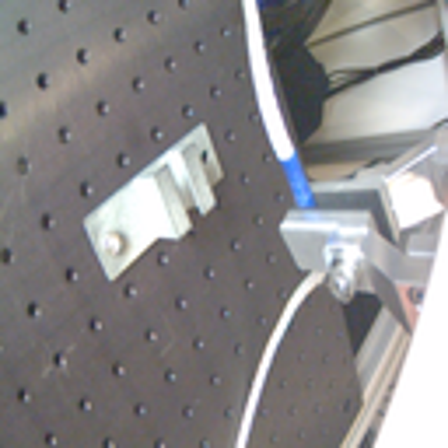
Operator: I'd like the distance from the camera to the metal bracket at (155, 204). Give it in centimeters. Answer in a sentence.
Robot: It's roughly 19.6 centimeters from the lens.
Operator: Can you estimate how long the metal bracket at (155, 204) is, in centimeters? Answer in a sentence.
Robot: It comes to about 8.8 centimeters.
